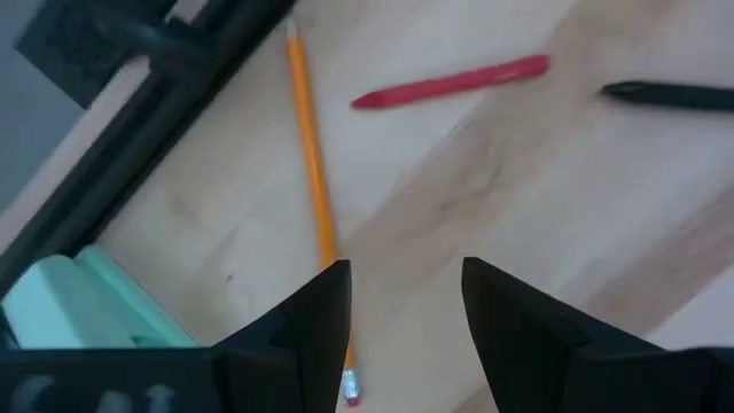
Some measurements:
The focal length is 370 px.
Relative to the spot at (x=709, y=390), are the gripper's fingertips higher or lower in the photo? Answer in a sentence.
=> In the photo, the gripper's fingertips appear higher than the spot at (x=709, y=390).
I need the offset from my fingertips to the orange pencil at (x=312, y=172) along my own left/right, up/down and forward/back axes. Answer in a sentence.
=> In the tool frame, the orange pencil at (x=312, y=172) is offset from the fingertips by 3.8 cm left, 1.2 cm up and 7.3 cm forward.
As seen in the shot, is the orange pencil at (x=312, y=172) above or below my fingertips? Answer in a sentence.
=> The orange pencil at (x=312, y=172) appears above the fingertips in the shot.
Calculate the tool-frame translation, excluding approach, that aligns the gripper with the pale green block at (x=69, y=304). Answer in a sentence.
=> Aligning the claw with the pale green block at (x=69, y=304) in the end effector's frame takes 13.8 cm left and 3.6 cm down.
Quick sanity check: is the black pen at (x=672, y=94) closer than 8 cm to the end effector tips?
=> no
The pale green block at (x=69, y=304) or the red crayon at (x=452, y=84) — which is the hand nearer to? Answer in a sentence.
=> Of the pale green block at (x=69, y=304) and the red crayon at (x=452, y=84), the manipulator's fingertips sit nearer to the red crayon.
